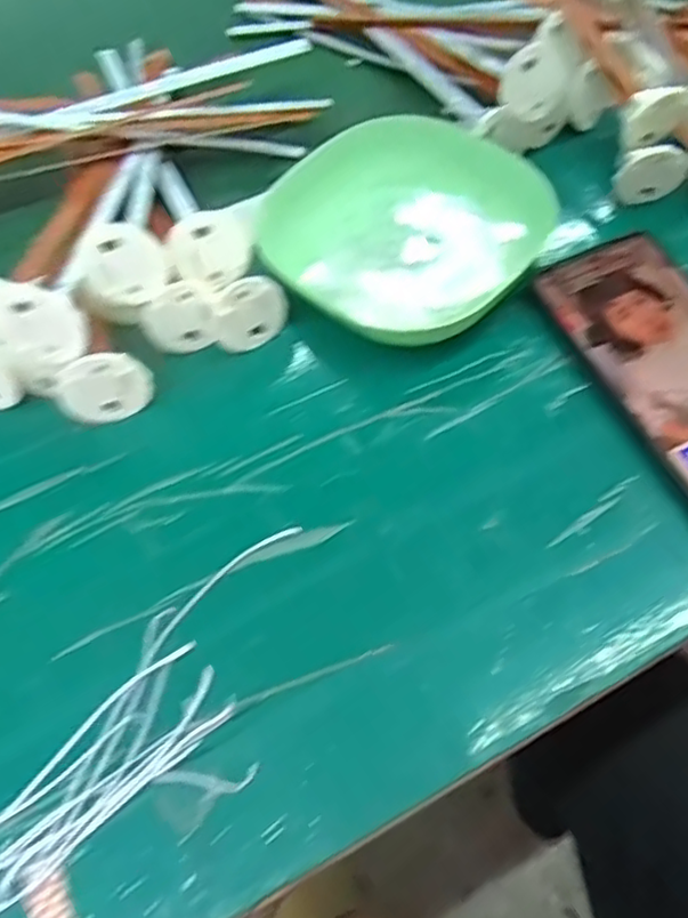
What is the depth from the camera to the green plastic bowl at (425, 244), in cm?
38.0
